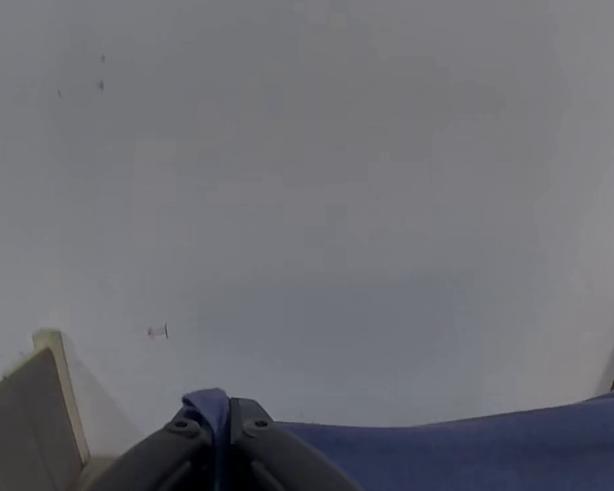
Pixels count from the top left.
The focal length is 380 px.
### Please give distance of the surface at 518,250 from the surface at 525,297.
Options: 9 inches | 4 inches | 1 inch | 2 inches
4 inches

### Let me know the depth of the surface at 518,250.
Options: 50 inches | 30 inches | 85 inches
30 inches

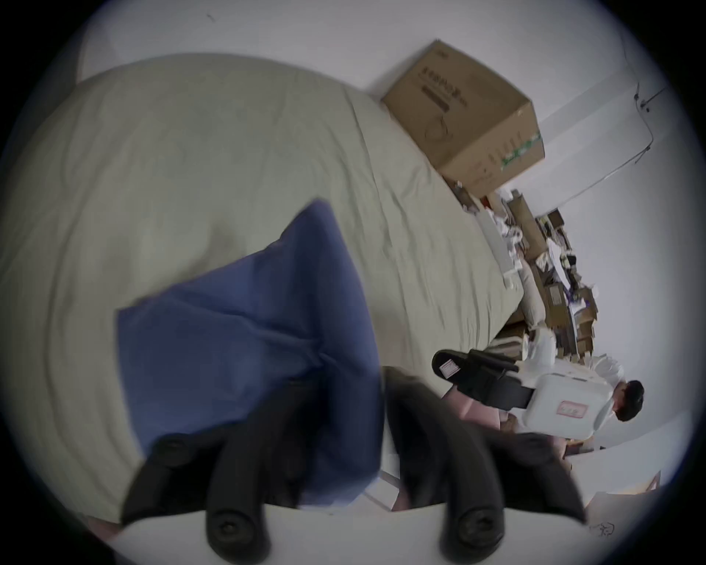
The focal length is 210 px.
### Please give distance of the surface at 248,157 from the surface at 404,269.
Options: 25 inches | 12 inches
12 inches

### Let me know the depth of the surface at 404,269.
Options: 7 inches | 13 inches
13 inches

